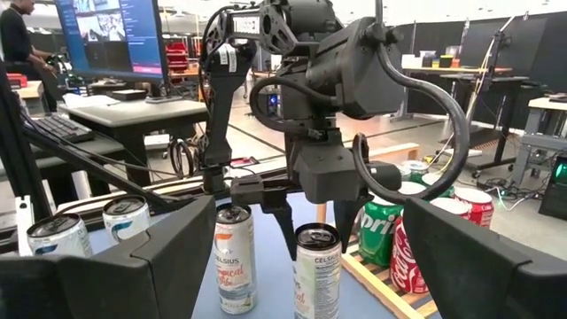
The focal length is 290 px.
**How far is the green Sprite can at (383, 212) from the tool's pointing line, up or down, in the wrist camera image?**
Down: 18.2 cm

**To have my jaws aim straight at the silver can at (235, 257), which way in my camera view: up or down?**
Down

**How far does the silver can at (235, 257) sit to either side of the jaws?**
Left: 7.7 cm

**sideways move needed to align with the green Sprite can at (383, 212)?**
Right: 14.5 cm

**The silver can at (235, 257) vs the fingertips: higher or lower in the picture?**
Lower

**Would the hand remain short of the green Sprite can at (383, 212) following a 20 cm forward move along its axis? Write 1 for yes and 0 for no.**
1

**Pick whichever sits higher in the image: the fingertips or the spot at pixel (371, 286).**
The fingertips

